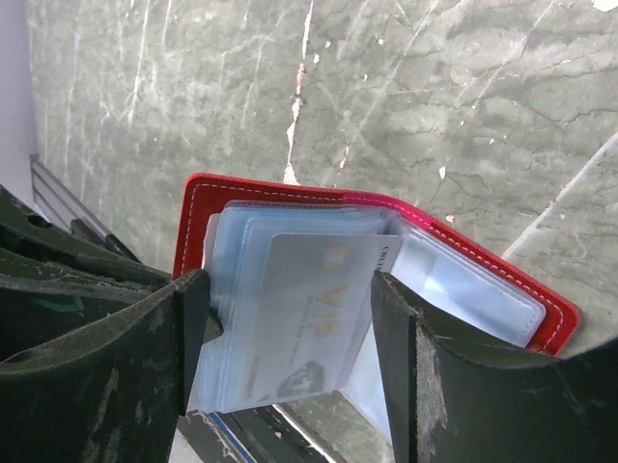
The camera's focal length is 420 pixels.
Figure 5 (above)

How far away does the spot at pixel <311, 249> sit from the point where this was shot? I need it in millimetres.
Roughly 150 mm.
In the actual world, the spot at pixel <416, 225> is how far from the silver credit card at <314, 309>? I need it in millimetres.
Around 52 mm.
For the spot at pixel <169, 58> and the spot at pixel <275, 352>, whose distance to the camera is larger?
the spot at pixel <169, 58>
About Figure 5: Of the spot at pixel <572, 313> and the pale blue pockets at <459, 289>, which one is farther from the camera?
It would be the pale blue pockets at <459, 289>.
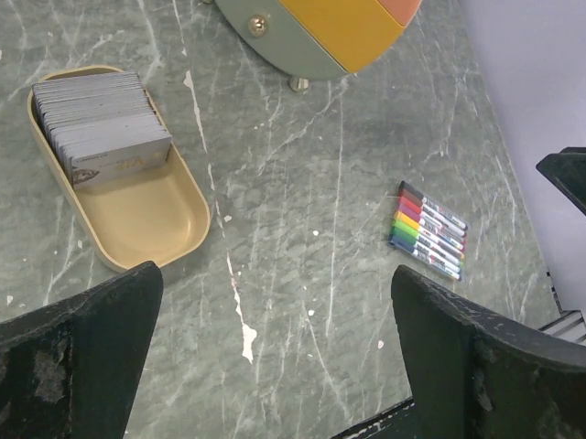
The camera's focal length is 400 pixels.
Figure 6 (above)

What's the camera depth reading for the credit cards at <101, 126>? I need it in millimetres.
That's 328 mm.
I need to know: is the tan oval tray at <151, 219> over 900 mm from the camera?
nope
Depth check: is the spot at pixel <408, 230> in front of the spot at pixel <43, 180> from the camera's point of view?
nope
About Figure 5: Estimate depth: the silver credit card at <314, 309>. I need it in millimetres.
Close to 164 mm.
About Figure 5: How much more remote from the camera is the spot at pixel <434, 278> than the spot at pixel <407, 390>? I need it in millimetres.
I'd say 71 mm.
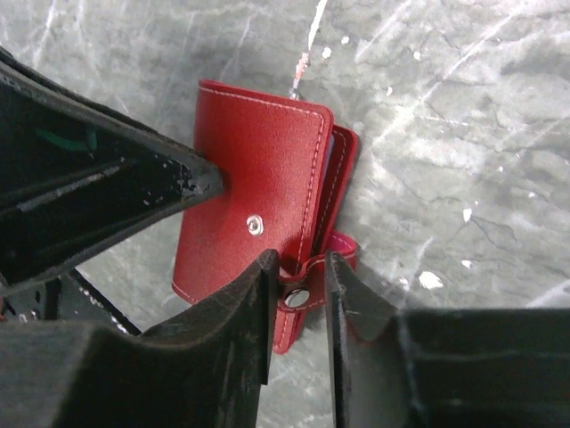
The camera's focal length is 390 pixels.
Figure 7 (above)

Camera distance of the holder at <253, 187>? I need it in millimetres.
It's about 159 mm away.
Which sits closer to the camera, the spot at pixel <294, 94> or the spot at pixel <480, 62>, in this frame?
The spot at pixel <480, 62> sits closer.
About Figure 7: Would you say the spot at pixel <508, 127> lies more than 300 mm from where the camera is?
nope
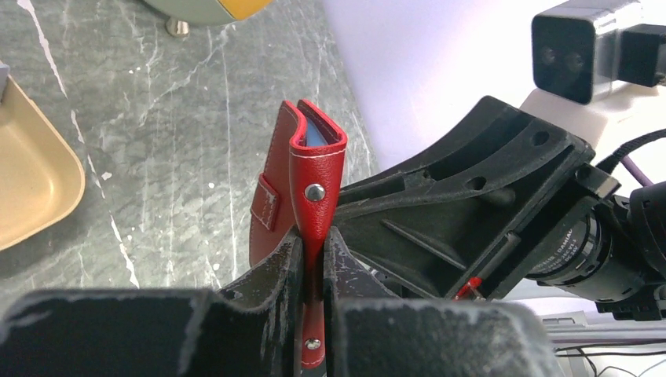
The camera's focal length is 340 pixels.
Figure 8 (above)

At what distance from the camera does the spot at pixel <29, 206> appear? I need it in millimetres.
It's 253 mm away.
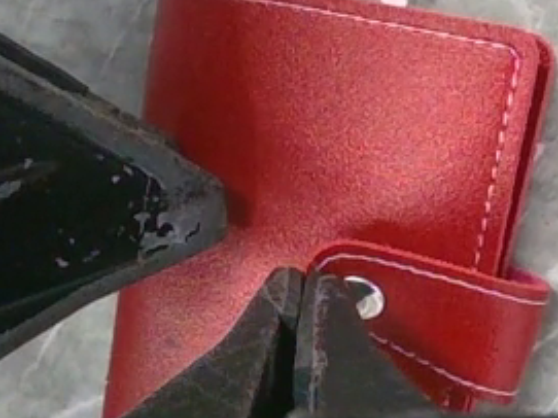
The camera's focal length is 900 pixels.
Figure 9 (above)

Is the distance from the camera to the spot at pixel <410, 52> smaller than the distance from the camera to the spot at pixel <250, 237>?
yep
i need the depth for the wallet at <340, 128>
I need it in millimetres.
Maybe 153 mm.
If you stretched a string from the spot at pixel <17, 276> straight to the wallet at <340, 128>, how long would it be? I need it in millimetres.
I get 57 mm.
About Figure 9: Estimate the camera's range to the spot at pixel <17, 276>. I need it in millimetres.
I'd say 138 mm.
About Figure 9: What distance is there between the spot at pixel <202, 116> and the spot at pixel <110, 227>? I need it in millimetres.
Around 34 mm, point to point.
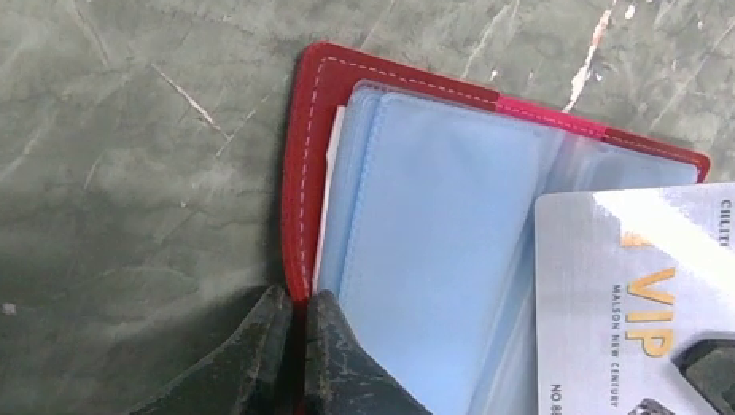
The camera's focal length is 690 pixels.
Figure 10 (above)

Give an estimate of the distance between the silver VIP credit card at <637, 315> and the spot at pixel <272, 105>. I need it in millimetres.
Just about 118 mm.
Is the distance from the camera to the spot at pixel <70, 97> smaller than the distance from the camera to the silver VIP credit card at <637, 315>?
yep
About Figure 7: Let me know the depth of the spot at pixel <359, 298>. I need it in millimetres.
Around 92 mm.
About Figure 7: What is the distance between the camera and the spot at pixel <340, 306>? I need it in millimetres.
It's about 89 mm away.
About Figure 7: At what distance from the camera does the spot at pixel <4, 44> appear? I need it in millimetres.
Depth: 284 mm.
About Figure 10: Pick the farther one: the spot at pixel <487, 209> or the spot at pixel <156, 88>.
The spot at pixel <487, 209> is deeper.
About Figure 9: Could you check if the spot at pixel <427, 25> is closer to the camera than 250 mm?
yep
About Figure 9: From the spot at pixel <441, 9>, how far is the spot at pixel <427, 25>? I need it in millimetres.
Just about 18 mm.
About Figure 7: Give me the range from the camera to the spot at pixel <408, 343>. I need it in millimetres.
Maybe 35 mm.
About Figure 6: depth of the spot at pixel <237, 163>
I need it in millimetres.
The spot at pixel <237, 163> sits about 452 mm away.
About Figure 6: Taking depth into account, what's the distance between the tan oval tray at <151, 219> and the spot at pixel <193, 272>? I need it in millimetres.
roughly 66 mm
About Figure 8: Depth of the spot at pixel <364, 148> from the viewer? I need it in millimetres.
It's 770 mm away.
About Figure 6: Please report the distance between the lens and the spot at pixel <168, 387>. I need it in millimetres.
It's 356 mm away.
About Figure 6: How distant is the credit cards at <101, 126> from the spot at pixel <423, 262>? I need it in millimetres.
Somewhere around 425 mm.
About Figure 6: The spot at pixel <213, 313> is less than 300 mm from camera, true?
nope
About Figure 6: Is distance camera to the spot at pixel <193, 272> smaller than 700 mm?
yep
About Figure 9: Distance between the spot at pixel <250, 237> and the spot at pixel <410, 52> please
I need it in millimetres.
That's roughly 47 mm.
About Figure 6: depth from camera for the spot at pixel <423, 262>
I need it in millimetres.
544 mm or so.
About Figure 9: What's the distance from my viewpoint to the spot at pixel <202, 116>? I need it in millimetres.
Around 168 mm.
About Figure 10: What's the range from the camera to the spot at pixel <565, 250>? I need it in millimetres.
189 mm.
